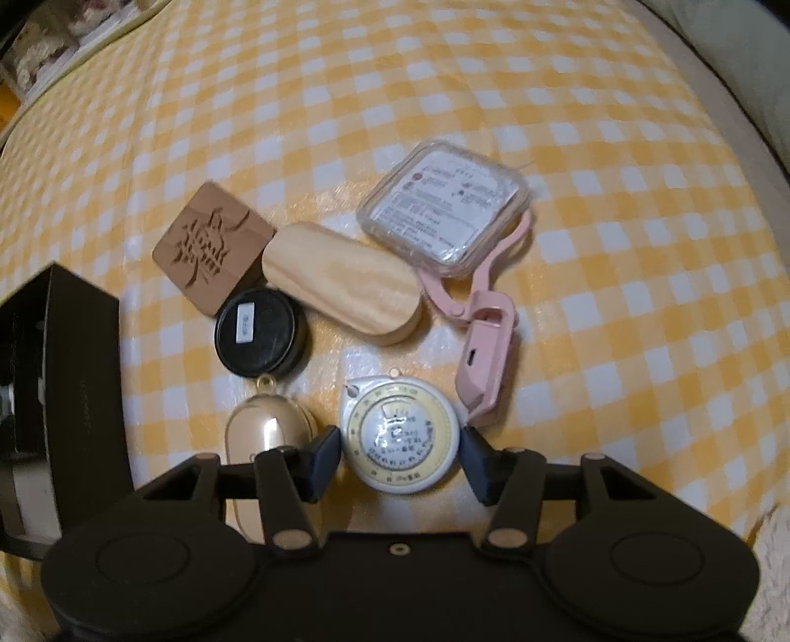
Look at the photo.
How wide is the white tape measure, so I know how far to open the claw, in millimetres? Number only.
=> 45
For this photo, is the white tape measure or the brown card at column 210, row 248 closer to the camera?
=> white tape measure
